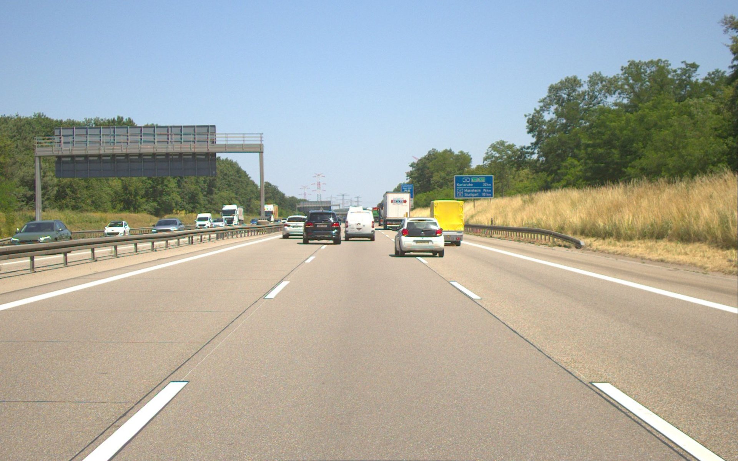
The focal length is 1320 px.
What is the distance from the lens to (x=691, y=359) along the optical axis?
1379 cm

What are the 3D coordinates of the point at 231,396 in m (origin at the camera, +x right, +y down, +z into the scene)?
(-1.11, 1.39, 10.81)

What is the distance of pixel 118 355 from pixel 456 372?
145 inches

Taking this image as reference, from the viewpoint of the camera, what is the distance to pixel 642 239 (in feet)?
176

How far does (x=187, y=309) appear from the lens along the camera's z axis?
20.1 m

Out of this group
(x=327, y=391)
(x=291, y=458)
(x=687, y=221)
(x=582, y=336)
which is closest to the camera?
(x=291, y=458)

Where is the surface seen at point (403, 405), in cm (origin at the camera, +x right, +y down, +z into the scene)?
(29, 140, 1028)

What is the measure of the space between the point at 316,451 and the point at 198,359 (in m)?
5.30

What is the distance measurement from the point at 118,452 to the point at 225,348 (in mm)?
6255

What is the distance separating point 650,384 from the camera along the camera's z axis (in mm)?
11628

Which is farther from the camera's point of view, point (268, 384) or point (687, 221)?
point (687, 221)

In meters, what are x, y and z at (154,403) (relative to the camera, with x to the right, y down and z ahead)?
(-1.65, 1.37, 10.21)

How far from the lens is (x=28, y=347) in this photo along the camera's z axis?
14.5 meters

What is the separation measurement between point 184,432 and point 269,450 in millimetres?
948

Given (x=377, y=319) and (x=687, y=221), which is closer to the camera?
(x=377, y=319)

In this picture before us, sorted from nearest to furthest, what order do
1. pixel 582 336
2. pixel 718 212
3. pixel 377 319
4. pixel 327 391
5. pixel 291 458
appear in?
pixel 291 458
pixel 327 391
pixel 582 336
pixel 377 319
pixel 718 212

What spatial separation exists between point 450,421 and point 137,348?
19.1 feet

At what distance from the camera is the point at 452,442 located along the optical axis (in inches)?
339

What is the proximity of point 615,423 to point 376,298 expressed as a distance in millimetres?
13655

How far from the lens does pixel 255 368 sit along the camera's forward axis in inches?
504

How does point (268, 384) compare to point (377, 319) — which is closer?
point (268, 384)

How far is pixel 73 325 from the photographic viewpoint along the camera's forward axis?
17.2m

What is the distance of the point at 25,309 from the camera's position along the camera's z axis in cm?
1980
